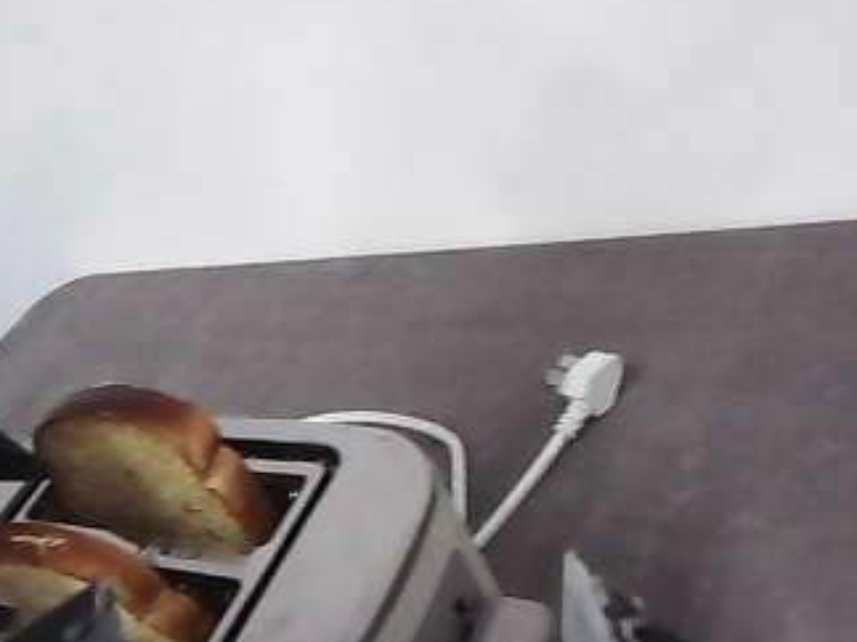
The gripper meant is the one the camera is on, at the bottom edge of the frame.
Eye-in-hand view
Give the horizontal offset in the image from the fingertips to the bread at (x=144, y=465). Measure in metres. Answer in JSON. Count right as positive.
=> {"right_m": -0.082}
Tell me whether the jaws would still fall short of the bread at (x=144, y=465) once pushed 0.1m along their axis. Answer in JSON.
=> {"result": true}
